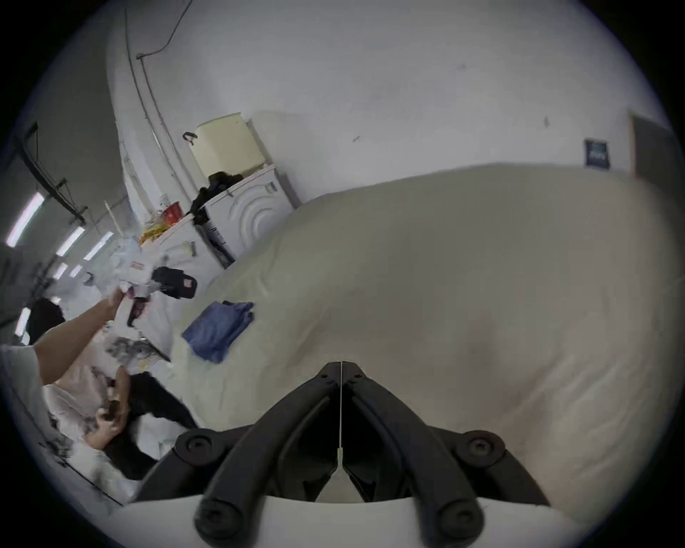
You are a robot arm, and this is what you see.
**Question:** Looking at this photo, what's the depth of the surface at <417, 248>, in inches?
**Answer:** I'd estimate 15.3 inches.

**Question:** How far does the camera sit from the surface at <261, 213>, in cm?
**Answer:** I'd say 115.9 centimeters.

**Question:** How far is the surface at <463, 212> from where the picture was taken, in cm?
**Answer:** Looks like 42.8 centimeters.

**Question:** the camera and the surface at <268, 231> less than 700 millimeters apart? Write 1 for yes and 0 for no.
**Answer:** 0

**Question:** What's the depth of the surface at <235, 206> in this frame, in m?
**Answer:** 1.011 meters or so.

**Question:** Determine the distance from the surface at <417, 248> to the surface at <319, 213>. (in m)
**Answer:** I get 0.624 meters.

